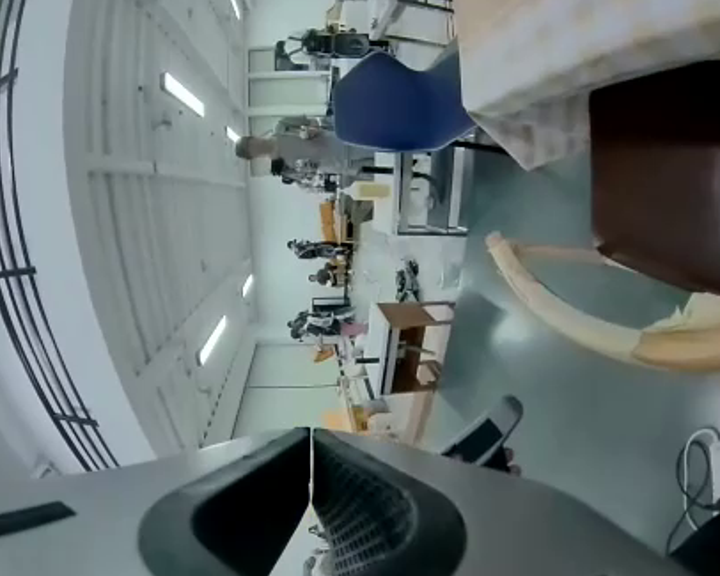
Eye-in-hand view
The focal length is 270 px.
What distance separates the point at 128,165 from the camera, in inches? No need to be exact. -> It's 63 in away.
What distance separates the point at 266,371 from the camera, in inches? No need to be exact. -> It's 211 in away.
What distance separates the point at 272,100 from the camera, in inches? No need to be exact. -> It's 180 in away.
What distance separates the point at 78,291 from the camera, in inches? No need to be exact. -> It's 45 in away.
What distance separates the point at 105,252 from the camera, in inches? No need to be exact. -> It's 62 in away.
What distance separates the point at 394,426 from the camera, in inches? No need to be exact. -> It's 132 in away.
